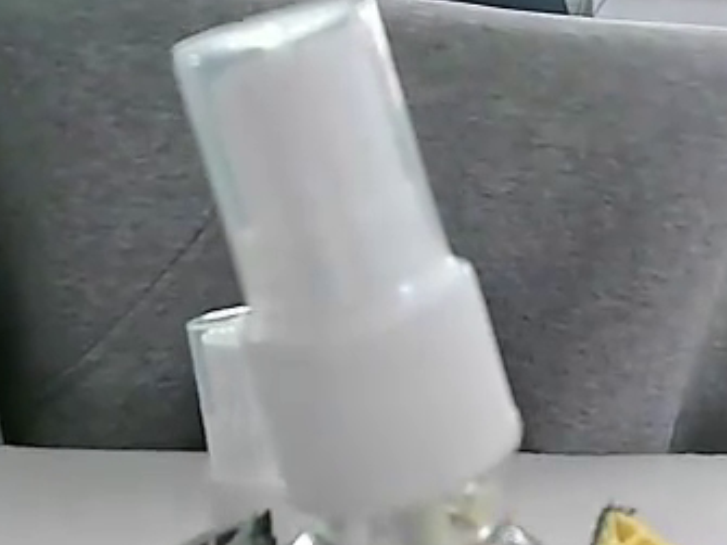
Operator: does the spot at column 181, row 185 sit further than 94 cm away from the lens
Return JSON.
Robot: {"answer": false}
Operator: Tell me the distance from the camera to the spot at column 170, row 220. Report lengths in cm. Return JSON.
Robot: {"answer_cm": 43.7}
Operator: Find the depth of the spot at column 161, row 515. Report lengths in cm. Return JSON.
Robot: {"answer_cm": 40.0}
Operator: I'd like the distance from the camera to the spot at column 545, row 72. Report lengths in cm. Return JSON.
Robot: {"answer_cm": 41.5}
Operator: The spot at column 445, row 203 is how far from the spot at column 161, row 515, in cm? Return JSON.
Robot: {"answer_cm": 18.1}
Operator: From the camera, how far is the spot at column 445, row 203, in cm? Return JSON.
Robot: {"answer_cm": 43.6}
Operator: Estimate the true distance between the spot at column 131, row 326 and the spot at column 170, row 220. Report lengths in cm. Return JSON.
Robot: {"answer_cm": 5.4}
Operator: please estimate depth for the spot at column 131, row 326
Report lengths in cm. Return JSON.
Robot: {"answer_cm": 45.1}
